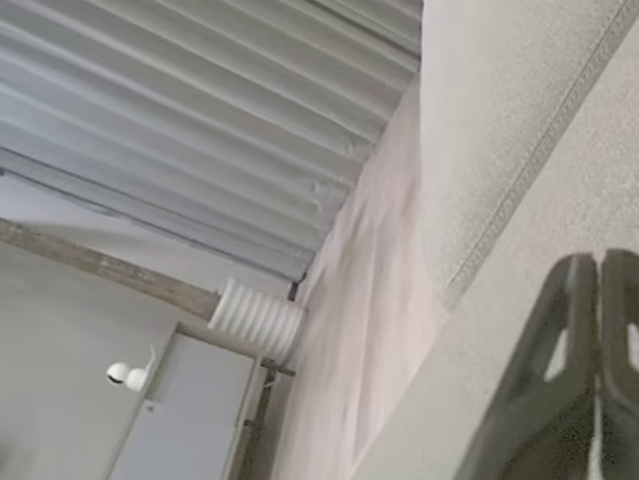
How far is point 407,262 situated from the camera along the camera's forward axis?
2.36 m

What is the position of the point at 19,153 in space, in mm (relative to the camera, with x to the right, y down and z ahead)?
(-1331, -408, 4286)

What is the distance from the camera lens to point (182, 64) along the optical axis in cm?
396.1

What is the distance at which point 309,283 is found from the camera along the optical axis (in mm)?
4057

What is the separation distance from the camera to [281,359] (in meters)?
3.58

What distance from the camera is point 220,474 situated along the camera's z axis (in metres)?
2.83

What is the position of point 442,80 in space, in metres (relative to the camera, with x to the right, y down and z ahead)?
(0.128, -0.174, 0.859)

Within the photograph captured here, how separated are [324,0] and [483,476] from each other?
12.485ft

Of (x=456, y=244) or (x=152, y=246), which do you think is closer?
(x=456, y=244)

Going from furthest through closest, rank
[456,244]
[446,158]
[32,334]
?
[32,334], [446,158], [456,244]

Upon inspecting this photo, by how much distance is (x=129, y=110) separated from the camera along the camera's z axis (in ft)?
13.47

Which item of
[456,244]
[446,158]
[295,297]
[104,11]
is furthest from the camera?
[295,297]

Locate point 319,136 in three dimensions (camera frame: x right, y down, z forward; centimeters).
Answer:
(0.6, -50.7, 404.7)

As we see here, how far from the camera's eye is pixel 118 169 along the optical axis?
4.27 m

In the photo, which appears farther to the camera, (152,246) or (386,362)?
(152,246)

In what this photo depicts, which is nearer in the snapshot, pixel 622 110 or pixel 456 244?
pixel 622 110

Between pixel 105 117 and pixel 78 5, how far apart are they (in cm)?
51.8

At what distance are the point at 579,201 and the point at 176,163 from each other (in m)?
3.99

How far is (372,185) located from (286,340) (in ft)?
2.48

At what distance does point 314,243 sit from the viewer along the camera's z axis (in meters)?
4.34

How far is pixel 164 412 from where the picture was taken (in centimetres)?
295.0

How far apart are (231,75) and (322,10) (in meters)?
0.53
